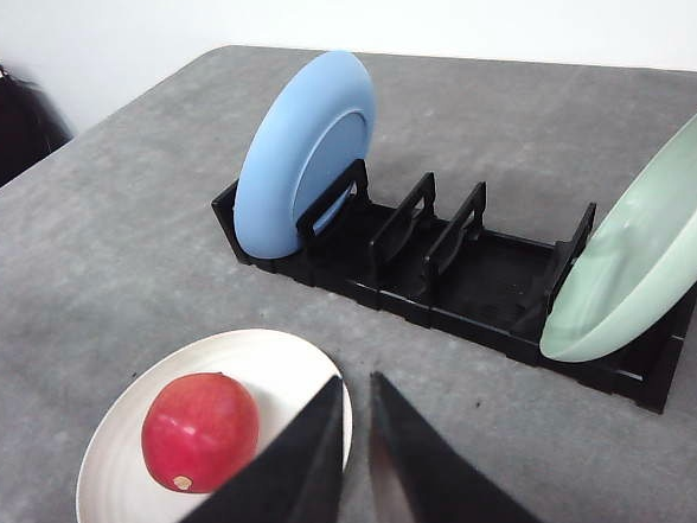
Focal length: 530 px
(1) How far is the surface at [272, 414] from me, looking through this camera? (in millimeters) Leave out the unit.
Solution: 422
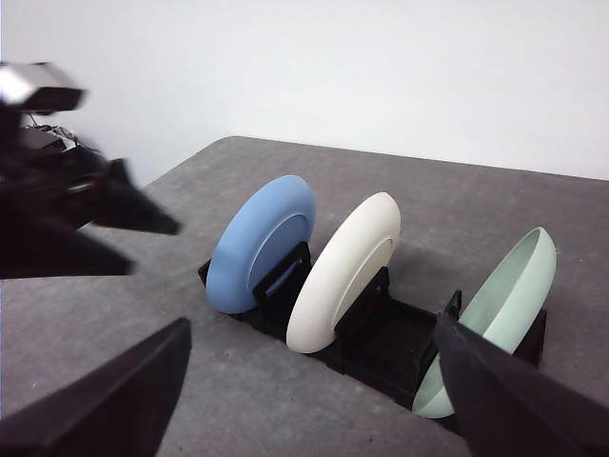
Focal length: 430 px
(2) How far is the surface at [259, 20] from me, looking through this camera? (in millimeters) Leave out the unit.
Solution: 882
